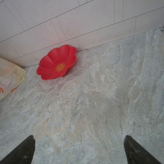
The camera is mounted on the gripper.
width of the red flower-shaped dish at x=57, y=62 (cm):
24.5
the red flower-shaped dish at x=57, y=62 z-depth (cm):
59.0
